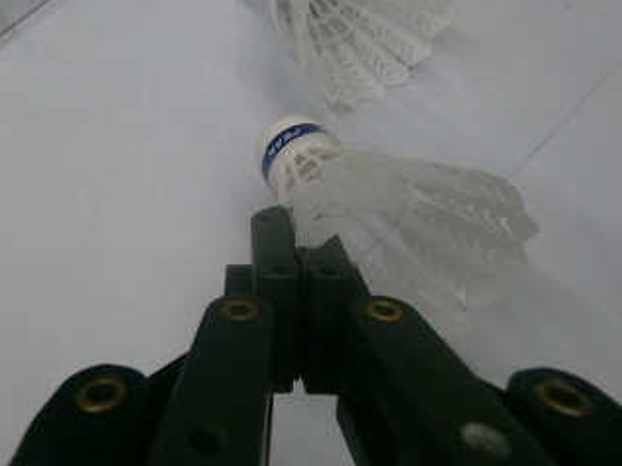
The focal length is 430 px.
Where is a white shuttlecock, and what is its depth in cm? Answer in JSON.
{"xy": [431, 222], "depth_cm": 11.7}
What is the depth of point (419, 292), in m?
0.118
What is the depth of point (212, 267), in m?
0.159
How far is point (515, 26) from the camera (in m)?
0.175
